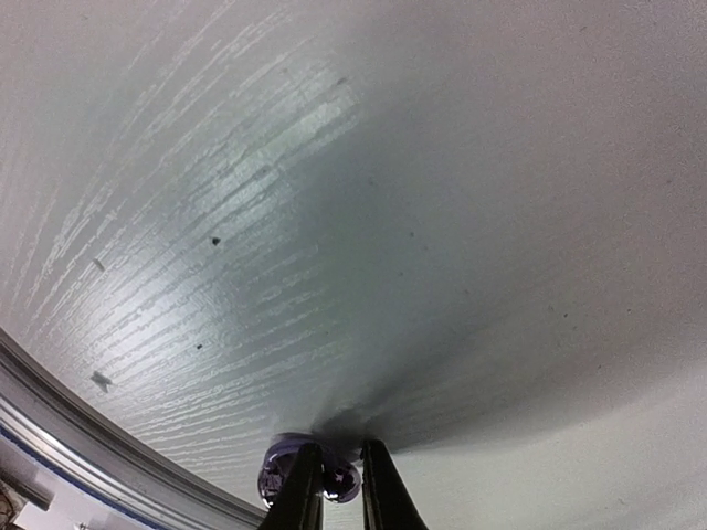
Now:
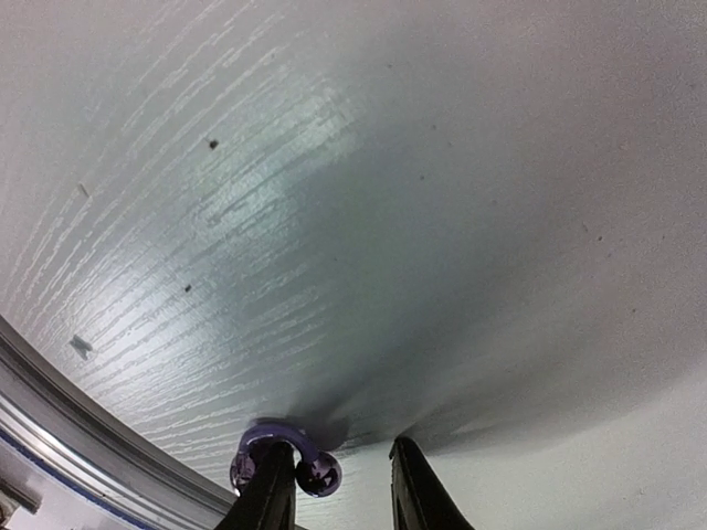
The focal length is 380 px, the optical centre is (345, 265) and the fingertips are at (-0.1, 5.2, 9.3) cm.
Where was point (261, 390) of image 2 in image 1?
[277, 413]
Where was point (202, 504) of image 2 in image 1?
[209, 505]
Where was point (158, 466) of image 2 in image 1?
[168, 472]
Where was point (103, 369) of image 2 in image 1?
[121, 398]
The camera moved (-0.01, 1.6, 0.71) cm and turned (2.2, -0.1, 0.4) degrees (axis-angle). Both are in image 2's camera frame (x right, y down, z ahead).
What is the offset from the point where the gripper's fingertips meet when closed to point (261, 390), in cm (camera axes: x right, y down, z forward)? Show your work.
In image 1: (277, 413)
Lens distortion: too large to triangulate
Estimated depth ≈ 8.3 cm
Right of the camera ≈ -1.9 cm
Down from the camera ≈ 2.9 cm
From the fingertips = (right, down, depth) - fingertips = (-1.9, 2.9, 8.3) - (-0.1, 5.2, 9.3) = (-1.8, -2.3, -1.0) cm
Would closing now pinch that exact spot? no
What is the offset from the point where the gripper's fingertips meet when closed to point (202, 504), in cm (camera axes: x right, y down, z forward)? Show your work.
In image 1: (209, 505)
Lens distortion: too large to triangulate
Estimated depth ≈ 14.3 cm
Right of the camera ≈ -6.6 cm
Down from the camera ≈ 11.0 cm
From the fingertips = (right, down, depth) - fingertips = (-6.6, 11.0, 14.3) - (-0.1, 5.2, 9.3) = (-6.5, 5.8, 5.0) cm
Would closing now pinch that exact spot? no
